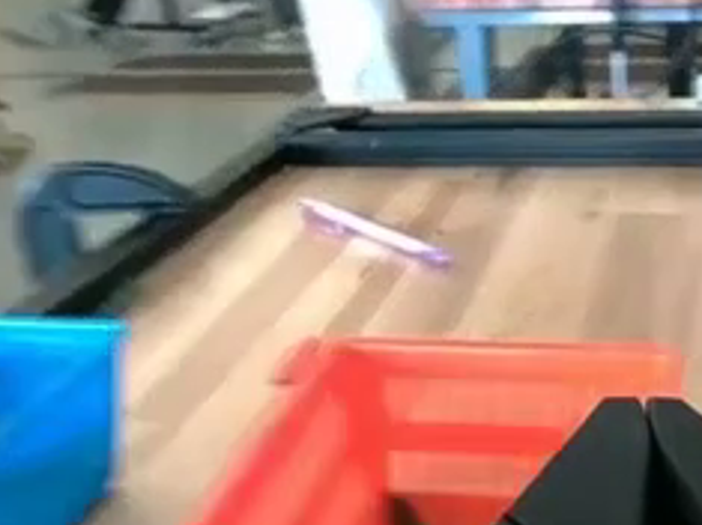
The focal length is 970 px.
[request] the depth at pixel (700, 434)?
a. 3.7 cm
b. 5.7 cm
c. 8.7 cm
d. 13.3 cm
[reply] c. 8.7 cm
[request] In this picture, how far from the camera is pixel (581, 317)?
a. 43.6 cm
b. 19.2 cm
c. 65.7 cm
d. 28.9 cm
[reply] a. 43.6 cm
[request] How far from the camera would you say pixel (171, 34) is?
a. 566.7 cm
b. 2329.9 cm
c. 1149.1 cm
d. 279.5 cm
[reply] a. 566.7 cm
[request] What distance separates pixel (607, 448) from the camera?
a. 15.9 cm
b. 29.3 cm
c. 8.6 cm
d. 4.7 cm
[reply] c. 8.6 cm
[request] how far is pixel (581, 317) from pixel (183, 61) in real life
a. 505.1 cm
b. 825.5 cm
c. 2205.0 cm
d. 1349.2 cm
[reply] a. 505.1 cm
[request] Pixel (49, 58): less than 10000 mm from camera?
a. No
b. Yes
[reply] b. Yes
